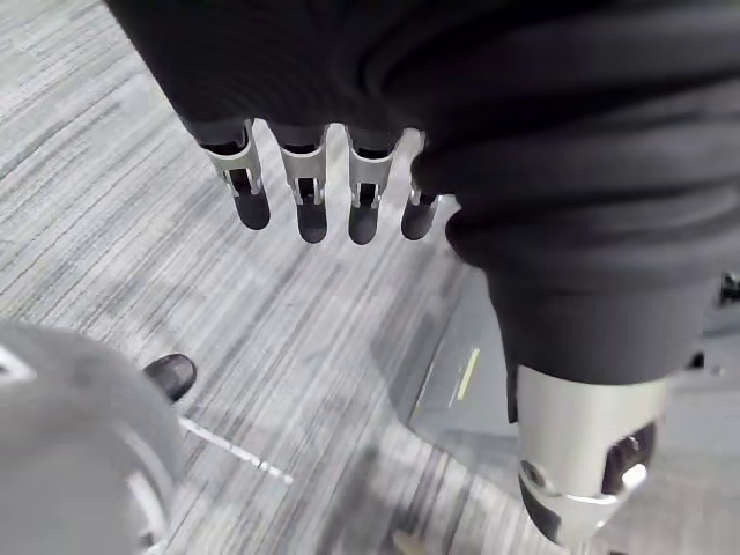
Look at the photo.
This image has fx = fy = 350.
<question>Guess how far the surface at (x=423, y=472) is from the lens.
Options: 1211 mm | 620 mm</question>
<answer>620 mm</answer>
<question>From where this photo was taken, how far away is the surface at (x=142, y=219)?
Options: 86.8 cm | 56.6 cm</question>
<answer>56.6 cm</answer>
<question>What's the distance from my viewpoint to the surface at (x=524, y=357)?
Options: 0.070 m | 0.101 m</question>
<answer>0.070 m</answer>
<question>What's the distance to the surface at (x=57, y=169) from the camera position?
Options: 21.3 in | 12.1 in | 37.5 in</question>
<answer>21.3 in</answer>
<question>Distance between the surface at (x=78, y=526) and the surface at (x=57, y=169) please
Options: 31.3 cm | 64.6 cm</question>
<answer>64.6 cm</answer>
